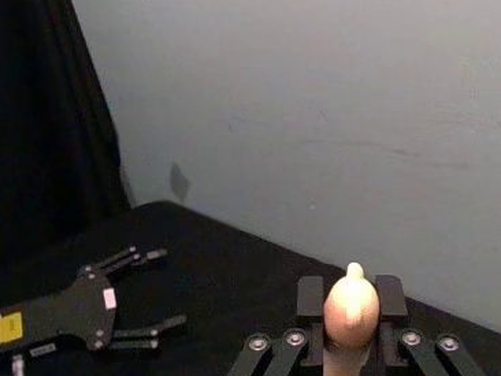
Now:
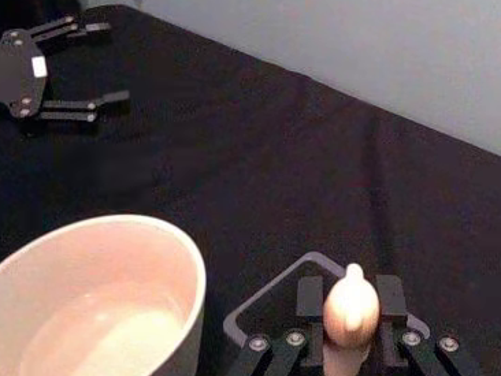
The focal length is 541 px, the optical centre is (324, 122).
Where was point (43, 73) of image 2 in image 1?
[112, 304]
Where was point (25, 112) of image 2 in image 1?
[99, 344]
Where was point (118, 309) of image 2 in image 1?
out of view
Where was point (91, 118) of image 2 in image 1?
[154, 344]
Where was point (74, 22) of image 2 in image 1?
[136, 251]
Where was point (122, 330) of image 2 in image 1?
out of view
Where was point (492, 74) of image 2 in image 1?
out of view
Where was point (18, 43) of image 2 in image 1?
[91, 276]
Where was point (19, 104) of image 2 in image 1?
[94, 337]
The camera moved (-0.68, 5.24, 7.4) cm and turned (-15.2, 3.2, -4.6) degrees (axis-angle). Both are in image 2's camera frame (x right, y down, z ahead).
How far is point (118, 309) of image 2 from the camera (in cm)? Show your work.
Same point in image 1: out of view, so can't triangulate
Depth ≈ 34.5 cm
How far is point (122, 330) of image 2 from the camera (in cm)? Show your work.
Same point in image 1: out of view, so can't triangulate
Depth ≈ 33.6 cm
